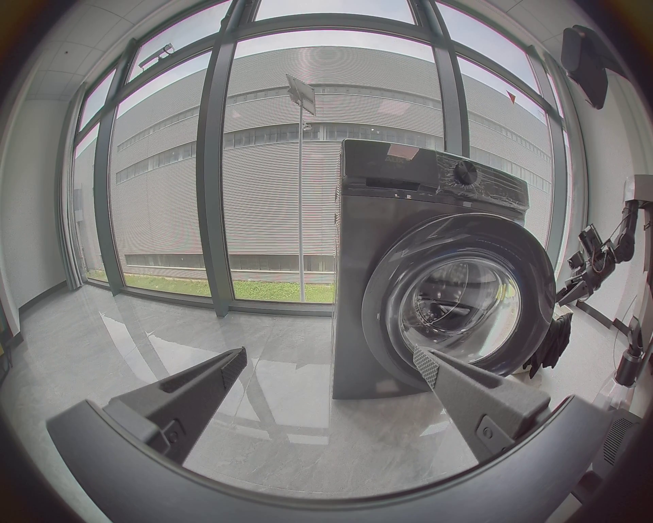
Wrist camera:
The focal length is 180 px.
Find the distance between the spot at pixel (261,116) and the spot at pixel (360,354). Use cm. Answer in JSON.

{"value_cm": 131.2}

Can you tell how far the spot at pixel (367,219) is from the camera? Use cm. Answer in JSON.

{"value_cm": 37.2}

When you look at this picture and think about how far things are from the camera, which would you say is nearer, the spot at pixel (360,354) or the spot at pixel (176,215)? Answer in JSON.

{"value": "spot at pixel (360,354)"}

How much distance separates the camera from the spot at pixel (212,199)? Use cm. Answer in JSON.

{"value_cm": 91.3}

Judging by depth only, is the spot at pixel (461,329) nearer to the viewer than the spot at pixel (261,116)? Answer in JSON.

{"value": true}

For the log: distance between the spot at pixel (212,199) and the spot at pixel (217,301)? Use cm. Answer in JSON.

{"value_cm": 65.1}

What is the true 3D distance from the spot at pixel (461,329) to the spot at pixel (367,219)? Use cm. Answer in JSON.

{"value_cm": 47.9}

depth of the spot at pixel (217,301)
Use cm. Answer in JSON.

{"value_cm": 104.6}

